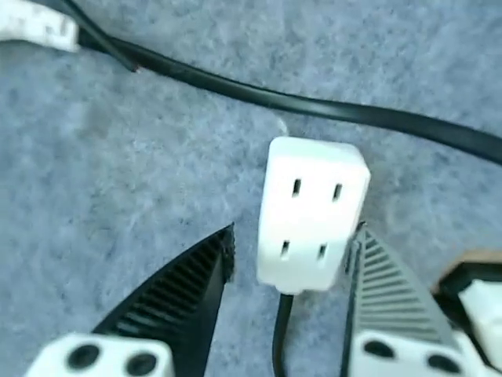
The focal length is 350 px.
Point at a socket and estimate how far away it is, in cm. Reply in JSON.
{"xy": [310, 207], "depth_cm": 10.9}
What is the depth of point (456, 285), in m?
0.137
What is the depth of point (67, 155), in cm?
12.6
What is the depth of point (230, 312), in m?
0.152
